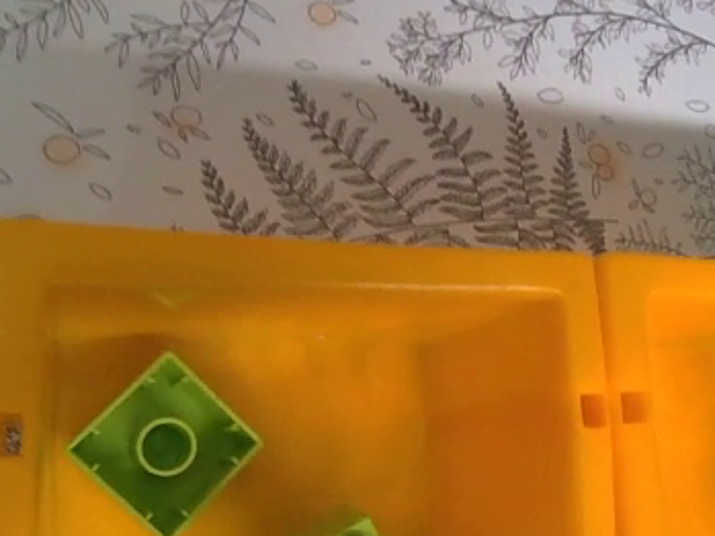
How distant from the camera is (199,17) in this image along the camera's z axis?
241mm

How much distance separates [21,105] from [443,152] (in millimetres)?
121

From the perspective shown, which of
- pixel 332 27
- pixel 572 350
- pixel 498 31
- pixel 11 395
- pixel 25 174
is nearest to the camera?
pixel 11 395

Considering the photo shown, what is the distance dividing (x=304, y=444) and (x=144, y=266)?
0.309 feet

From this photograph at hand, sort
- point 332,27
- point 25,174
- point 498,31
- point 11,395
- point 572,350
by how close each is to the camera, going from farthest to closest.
point 498,31
point 332,27
point 25,174
point 572,350
point 11,395

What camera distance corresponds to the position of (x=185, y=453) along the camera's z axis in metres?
0.183

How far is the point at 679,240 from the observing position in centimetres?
28.0

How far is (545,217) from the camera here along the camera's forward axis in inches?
10.40

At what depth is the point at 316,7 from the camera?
254 millimetres

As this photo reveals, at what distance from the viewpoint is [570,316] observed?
16.7cm

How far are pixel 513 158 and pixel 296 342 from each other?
99 mm

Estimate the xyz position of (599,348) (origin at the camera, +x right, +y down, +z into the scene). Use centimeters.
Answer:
(5.2, 1.7, 16.8)

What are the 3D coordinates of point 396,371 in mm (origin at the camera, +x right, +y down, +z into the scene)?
(12, 30, 232)

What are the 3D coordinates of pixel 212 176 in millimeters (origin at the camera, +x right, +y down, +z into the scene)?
(-40, -25, 231)

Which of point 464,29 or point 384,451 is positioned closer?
point 384,451

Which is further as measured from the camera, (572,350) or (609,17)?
(609,17)

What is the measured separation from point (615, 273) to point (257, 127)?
0.116m

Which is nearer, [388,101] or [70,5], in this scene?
[70,5]

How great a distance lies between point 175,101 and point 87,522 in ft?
0.378

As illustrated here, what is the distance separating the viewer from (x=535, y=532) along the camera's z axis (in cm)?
17.4

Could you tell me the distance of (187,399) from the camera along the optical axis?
190 mm

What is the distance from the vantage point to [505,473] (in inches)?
7.45

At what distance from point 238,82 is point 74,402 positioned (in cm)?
10.1
